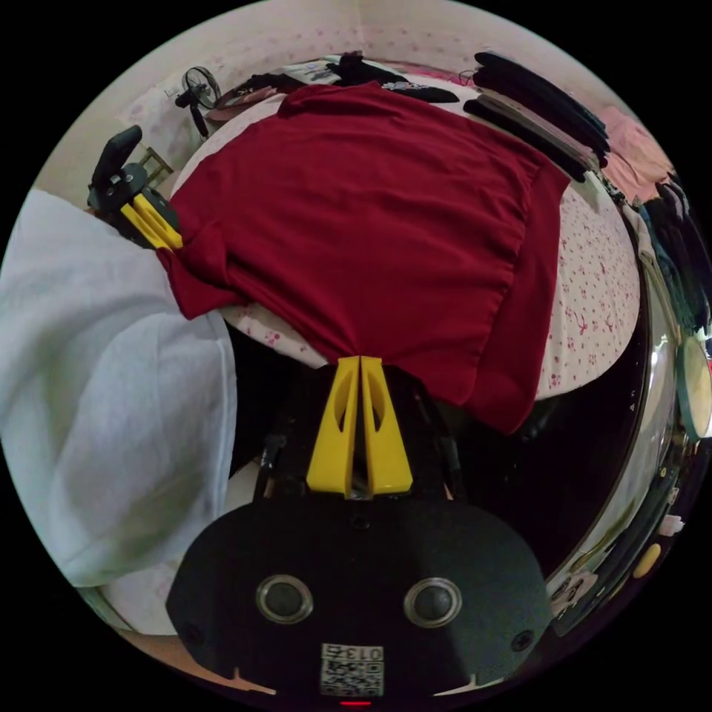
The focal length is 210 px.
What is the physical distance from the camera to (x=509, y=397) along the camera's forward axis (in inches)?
5.96

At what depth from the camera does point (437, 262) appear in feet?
0.601

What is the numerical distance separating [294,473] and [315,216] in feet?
0.828

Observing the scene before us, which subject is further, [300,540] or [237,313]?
[237,313]

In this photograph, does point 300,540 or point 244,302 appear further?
point 244,302

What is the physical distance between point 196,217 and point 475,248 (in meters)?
0.405

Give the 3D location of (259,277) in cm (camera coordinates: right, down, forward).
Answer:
(-10.3, -8.8, 19.5)

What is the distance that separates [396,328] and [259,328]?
13.8 centimetres

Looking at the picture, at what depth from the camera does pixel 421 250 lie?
0.615 ft

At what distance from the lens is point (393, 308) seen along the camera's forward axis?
185 millimetres

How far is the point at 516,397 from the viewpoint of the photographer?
0.488 feet

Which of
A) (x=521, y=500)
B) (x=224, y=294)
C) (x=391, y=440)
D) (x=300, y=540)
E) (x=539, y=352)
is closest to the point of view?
(x=300, y=540)

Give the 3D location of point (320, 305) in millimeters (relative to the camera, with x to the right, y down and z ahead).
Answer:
(-35, -52, 187)

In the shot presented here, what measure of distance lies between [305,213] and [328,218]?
0.032 metres

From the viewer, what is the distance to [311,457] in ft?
0.218

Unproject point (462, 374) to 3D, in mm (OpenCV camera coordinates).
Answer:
(93, 12, 169)

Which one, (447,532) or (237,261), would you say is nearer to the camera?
(447,532)

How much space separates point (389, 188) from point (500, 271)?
16.5 centimetres

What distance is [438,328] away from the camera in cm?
17.7

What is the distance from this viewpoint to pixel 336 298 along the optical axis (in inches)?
7.51

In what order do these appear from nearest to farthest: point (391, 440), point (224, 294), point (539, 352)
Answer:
1. point (391, 440)
2. point (539, 352)
3. point (224, 294)

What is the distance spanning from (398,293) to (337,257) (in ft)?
0.237

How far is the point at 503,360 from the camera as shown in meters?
0.160
